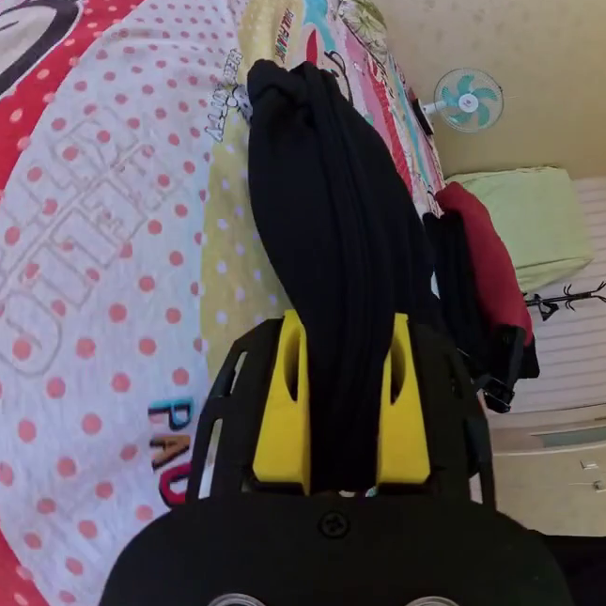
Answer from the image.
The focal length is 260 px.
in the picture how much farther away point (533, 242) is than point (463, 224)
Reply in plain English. The gap is 100.6 centimeters.
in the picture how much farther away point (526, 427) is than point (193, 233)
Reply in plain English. The gap is 137.3 centimeters.
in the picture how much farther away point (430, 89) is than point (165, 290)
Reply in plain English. The gap is 98.8 centimeters.
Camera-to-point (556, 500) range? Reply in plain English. 57.8 centimeters, roughly.
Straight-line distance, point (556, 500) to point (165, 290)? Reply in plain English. Straight line: 149.3 centimeters.
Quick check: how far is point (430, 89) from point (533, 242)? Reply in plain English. Somewhere around 132.5 centimeters.
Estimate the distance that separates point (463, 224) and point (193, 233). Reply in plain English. It's about 50.8 centimeters.
